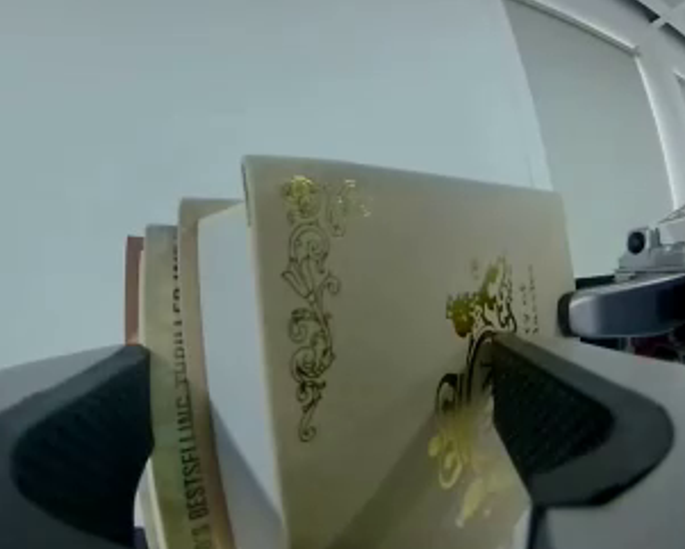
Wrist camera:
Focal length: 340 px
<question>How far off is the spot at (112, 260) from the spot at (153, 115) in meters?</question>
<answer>0.342</answer>
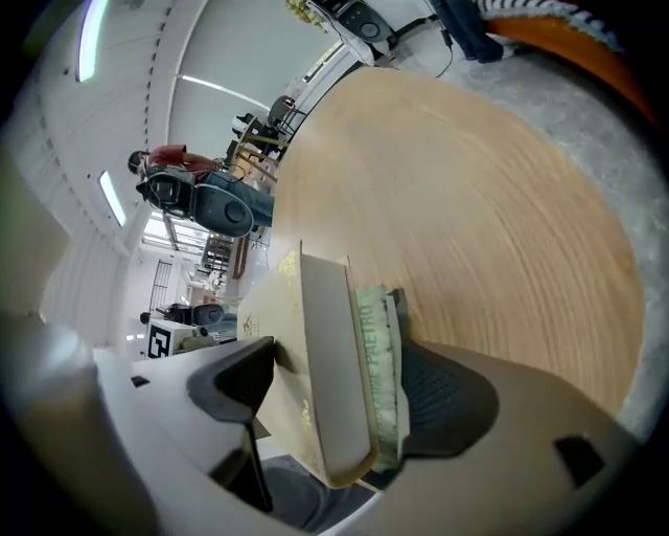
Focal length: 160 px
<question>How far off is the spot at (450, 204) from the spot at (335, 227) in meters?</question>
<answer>0.156</answer>
